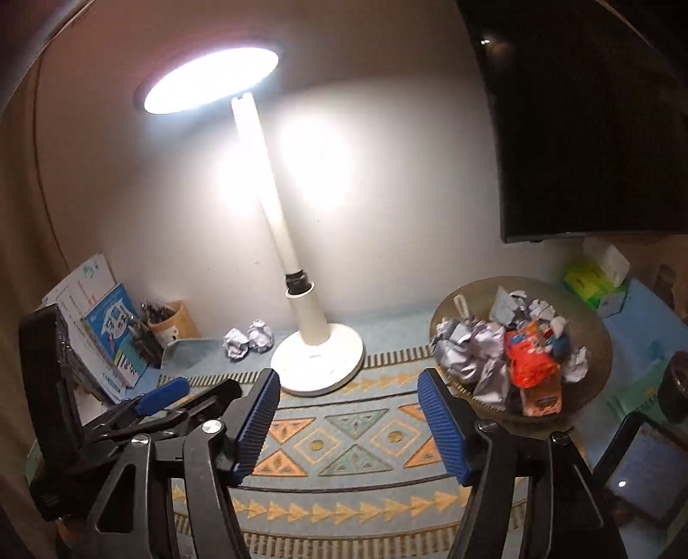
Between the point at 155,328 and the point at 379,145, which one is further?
the point at 155,328

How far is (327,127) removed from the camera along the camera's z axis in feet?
1.08

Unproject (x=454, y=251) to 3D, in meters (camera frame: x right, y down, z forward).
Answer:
(0.189, -0.094, 0.432)

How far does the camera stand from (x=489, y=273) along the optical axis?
450mm

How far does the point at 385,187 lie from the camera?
38.3 centimetres

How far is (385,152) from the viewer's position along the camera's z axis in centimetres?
35.1

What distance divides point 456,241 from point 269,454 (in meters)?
0.44

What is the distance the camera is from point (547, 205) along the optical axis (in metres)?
0.27

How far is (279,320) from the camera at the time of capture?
51.5 cm

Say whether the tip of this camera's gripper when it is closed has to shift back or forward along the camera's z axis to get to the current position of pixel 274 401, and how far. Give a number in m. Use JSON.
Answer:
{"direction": "back", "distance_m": 0.025}

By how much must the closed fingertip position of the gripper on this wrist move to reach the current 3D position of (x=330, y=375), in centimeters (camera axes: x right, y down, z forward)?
(-2.6, 6.8, 25.5)

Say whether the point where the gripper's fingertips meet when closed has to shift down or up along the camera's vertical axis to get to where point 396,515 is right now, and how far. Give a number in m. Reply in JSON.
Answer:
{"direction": "down", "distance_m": 0.182}

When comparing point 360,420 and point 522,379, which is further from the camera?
point 360,420

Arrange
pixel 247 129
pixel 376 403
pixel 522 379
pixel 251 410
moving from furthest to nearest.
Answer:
pixel 376 403 > pixel 247 129 > pixel 522 379 > pixel 251 410

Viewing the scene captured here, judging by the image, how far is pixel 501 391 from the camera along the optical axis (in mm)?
257

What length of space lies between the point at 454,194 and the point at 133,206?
2.030 feet

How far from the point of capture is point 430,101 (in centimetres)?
29.7

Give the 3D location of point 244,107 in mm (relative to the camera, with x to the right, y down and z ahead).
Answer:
(-130, -251, 249)

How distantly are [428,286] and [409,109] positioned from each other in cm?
31.0

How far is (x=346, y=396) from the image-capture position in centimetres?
36.4

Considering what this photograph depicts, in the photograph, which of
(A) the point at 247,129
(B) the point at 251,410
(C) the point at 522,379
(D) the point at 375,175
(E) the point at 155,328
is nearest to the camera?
(B) the point at 251,410

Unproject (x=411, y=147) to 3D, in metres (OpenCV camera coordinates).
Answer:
(0.098, -0.240, 0.344)

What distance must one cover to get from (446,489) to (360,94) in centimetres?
51.9

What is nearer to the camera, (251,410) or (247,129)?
(251,410)

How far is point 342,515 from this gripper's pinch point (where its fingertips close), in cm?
20.9

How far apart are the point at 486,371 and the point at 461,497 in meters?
0.14

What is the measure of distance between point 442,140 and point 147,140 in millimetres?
528
